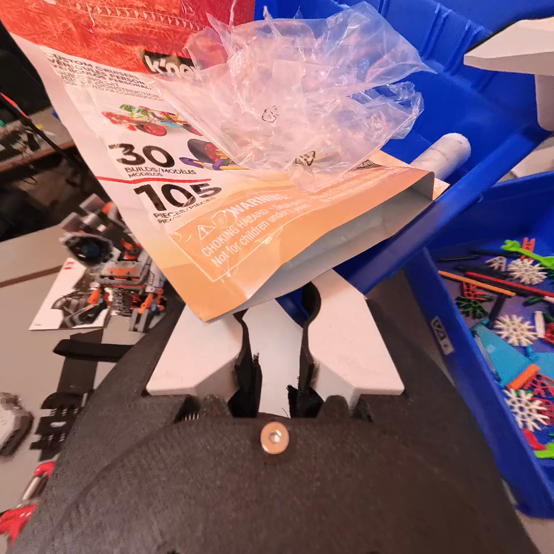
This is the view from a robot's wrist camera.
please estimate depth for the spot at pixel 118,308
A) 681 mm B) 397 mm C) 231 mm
B)
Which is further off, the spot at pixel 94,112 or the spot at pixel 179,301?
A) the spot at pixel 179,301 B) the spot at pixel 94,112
A)
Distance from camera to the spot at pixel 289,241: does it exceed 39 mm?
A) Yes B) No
A)
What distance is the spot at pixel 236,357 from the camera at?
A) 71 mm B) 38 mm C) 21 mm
A)
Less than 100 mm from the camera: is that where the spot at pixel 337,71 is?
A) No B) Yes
A)
